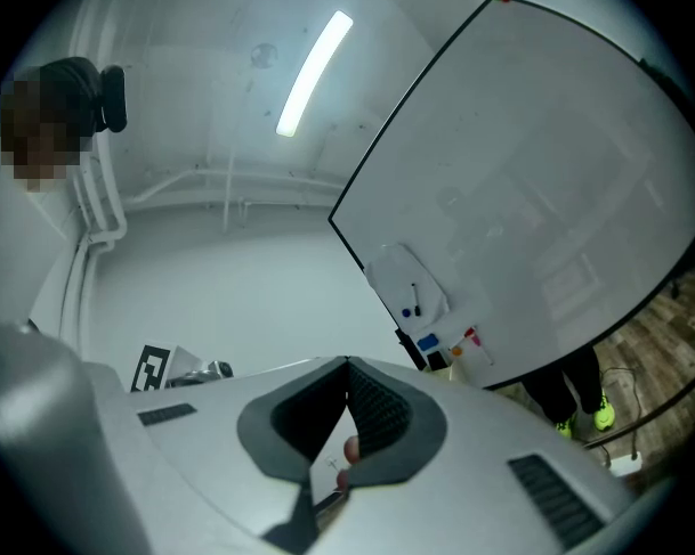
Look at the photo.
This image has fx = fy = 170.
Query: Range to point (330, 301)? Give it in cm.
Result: 200
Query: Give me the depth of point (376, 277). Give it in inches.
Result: 25
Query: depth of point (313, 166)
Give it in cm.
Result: 229
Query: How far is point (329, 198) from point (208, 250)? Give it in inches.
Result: 77
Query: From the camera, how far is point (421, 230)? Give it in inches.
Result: 19
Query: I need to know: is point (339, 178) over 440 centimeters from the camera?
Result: No
